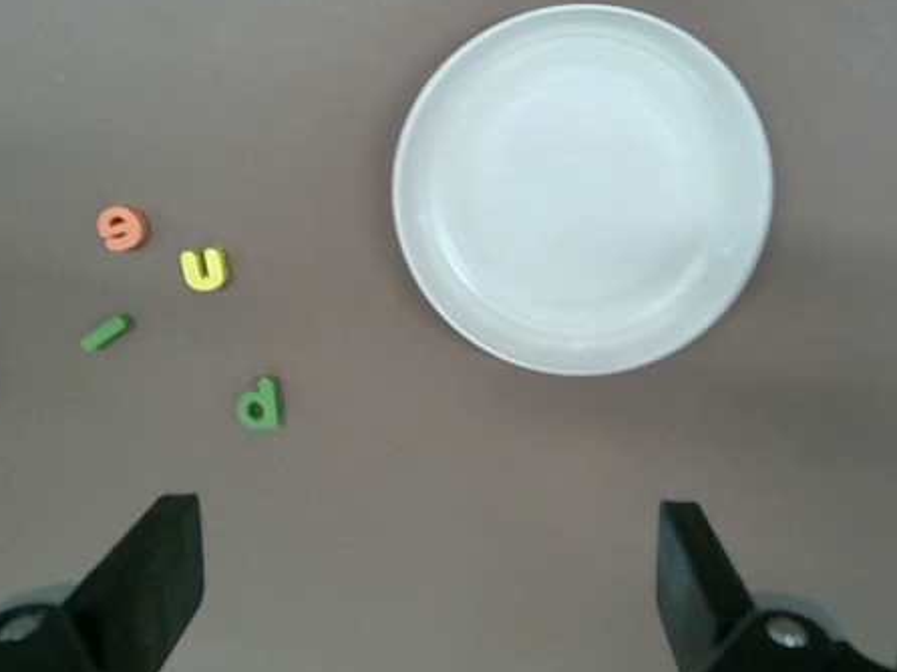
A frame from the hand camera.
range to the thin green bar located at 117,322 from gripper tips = 0.366 metres.
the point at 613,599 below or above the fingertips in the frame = Below.
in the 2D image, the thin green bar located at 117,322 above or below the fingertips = Above.
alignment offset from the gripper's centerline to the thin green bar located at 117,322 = Left 0.208 metres and down 0.028 metres.
